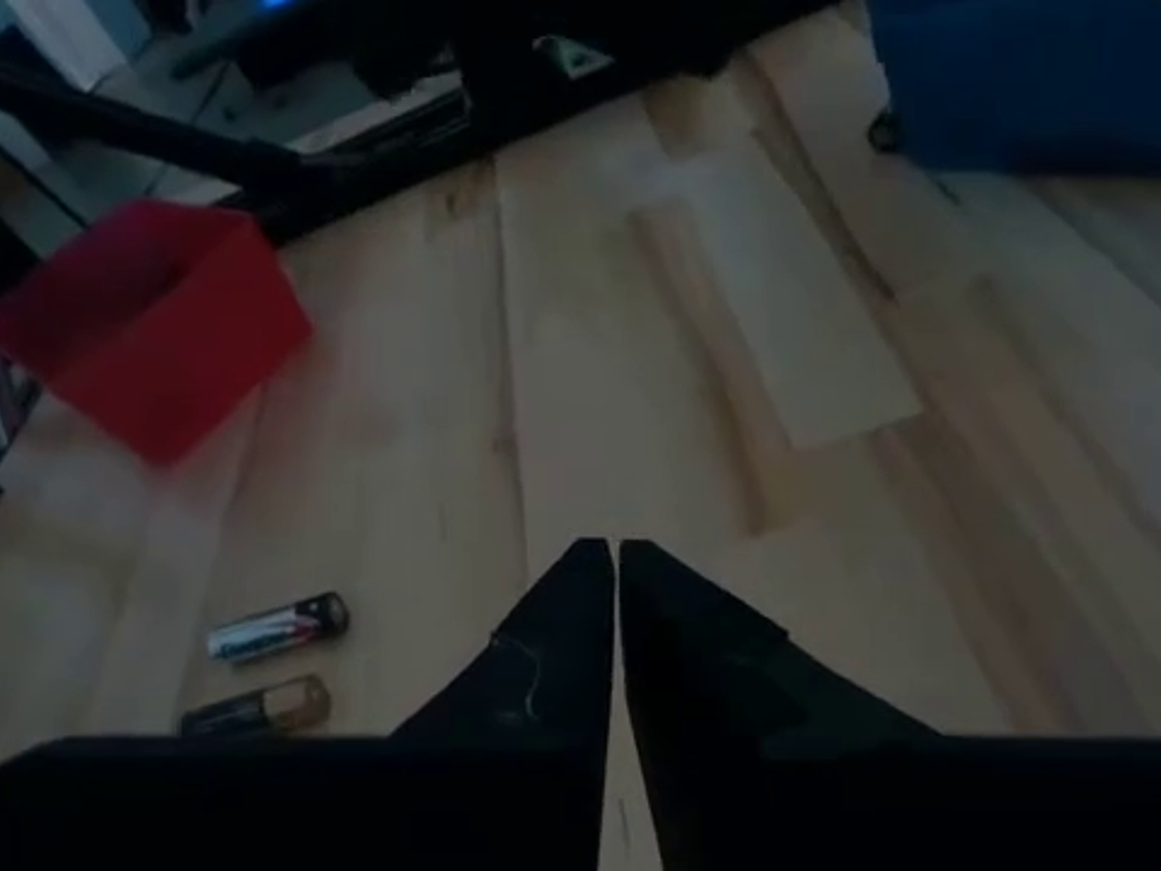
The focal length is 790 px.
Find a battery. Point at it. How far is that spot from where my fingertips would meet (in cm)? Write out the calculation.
Where the fingertips would meet: pixel (611, 572), depth: about 10.9 cm
Battery: pixel (310, 620), depth: about 26.9 cm
Forward = object depth - fingertip depth = 26.9 - 10.9 = 16.0 cm
Right of the fingertips: about -8.8 cm
Down from the fingertips: about 4.4 cm
Distance = sqrt(forward^2 + right^2 + down^2) = sqrt(16.0^2 + (-8.8)^2 + 4.4^2) = 18.8 cm
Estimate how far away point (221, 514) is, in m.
0.350
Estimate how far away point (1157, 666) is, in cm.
17.1
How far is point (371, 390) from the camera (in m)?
0.367
